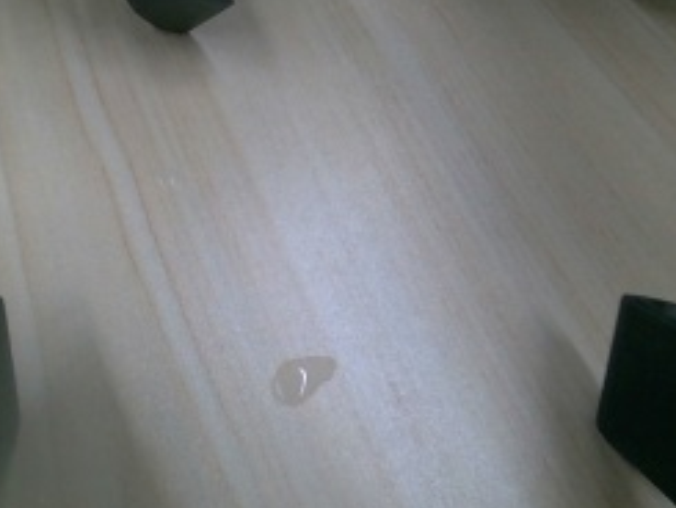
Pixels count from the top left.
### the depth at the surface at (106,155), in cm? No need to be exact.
12

